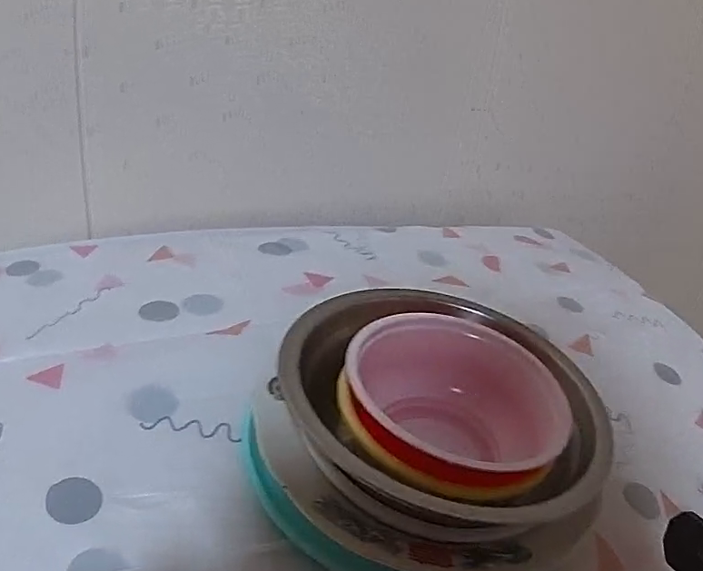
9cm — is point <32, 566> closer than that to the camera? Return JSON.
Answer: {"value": false}
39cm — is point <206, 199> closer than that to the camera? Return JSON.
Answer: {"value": false}
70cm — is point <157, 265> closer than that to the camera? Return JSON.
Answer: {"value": true}
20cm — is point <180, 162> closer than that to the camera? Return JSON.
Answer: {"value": false}
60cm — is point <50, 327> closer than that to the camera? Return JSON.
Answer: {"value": true}
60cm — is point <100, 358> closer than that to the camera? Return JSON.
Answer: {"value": true}
